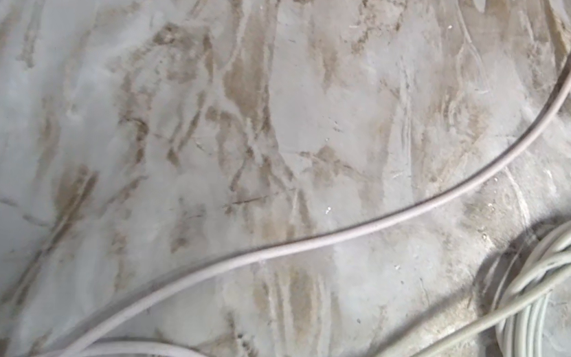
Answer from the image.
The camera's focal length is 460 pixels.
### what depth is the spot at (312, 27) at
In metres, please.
0.209

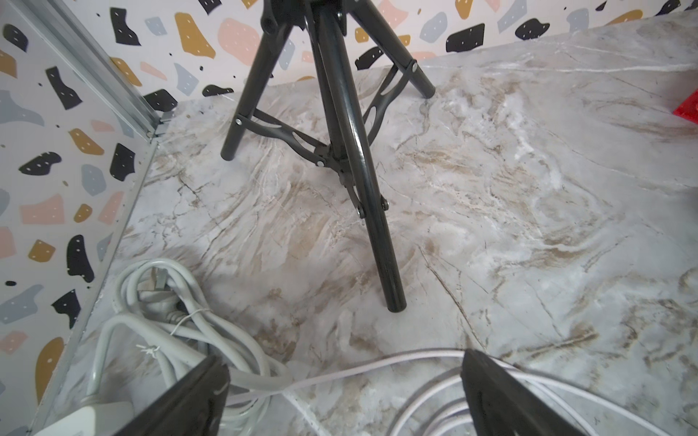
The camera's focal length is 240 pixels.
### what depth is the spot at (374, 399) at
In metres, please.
0.176

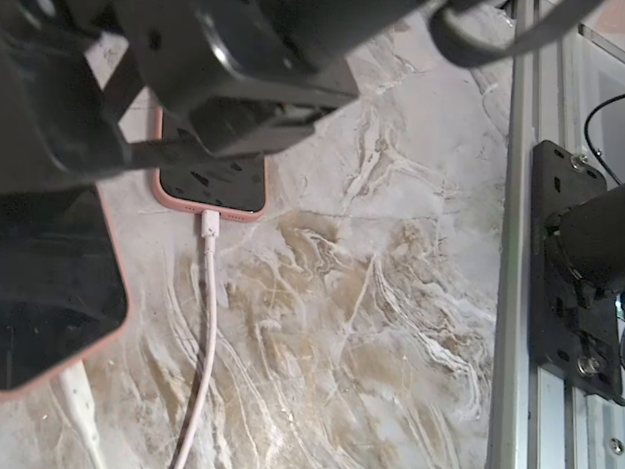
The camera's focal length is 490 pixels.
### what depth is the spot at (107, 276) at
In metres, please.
0.160

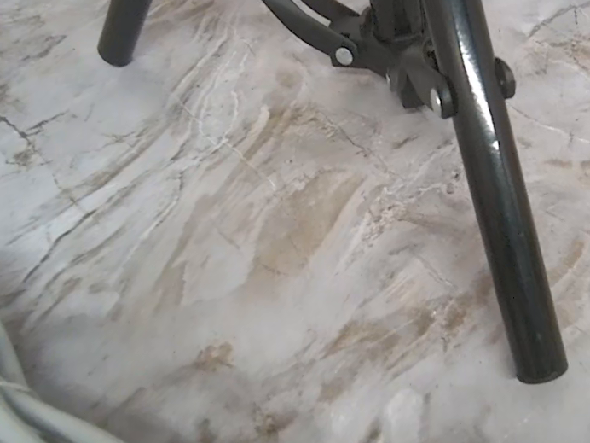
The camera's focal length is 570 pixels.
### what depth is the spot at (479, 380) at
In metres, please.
0.167

